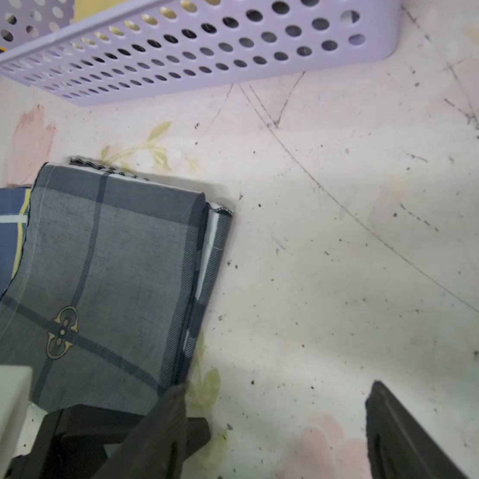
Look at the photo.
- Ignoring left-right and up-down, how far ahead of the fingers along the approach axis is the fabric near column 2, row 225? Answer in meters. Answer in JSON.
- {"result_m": 0.242}
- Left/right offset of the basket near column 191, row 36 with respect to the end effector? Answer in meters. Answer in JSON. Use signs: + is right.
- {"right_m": -0.049}
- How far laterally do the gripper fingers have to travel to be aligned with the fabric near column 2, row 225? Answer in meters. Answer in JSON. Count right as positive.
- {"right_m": -0.318}
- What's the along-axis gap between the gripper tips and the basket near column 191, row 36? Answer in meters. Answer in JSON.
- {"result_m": 0.138}
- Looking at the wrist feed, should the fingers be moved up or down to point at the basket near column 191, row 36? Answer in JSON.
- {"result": "up"}
